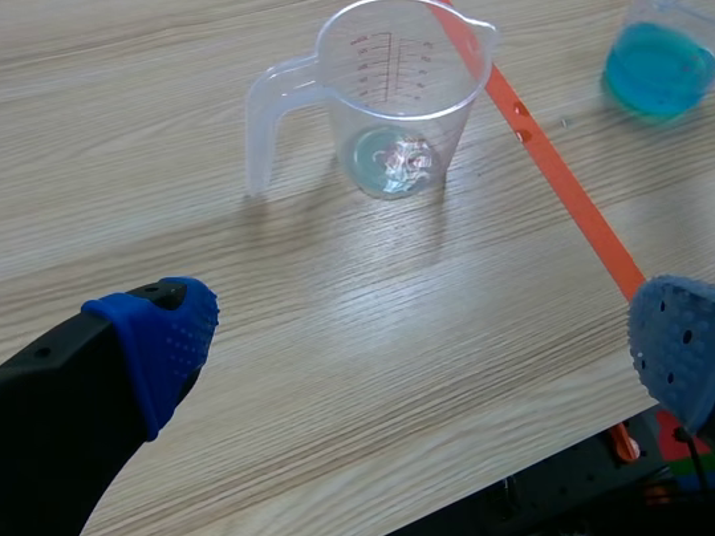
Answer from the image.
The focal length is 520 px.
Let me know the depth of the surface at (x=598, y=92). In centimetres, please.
Close to 39.0 centimetres.

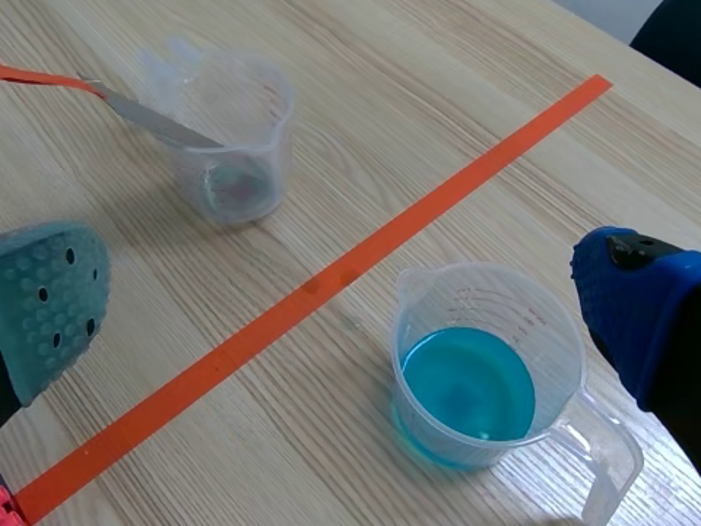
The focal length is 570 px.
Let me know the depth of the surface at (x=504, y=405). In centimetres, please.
Close to 31.5 centimetres.

